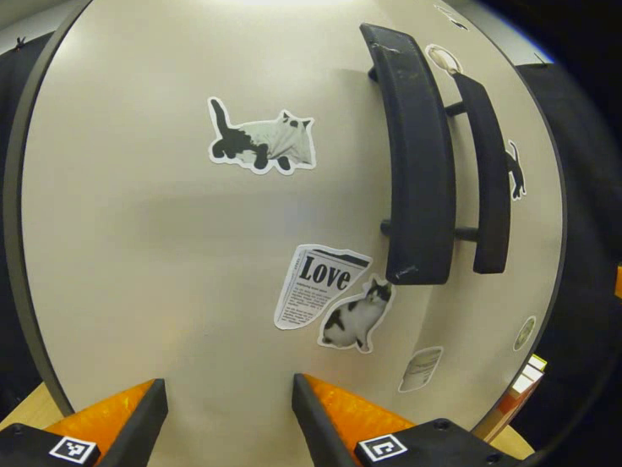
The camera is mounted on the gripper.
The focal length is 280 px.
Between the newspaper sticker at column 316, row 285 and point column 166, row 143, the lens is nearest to point column 166, row 143.
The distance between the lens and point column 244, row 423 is 14.7 cm.
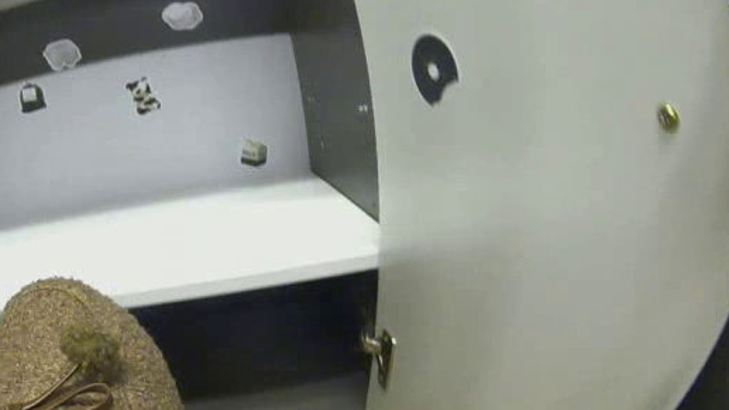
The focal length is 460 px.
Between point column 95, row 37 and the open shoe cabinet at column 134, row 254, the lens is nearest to the open shoe cabinet at column 134, row 254.
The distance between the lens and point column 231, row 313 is 58.4 cm.
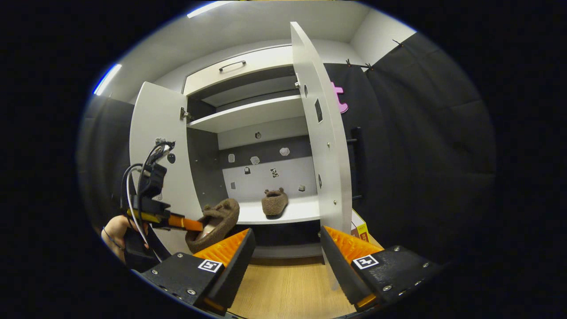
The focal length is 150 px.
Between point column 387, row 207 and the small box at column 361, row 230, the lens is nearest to the small box at column 361, row 230.
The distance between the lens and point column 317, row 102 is 21.3 cm.
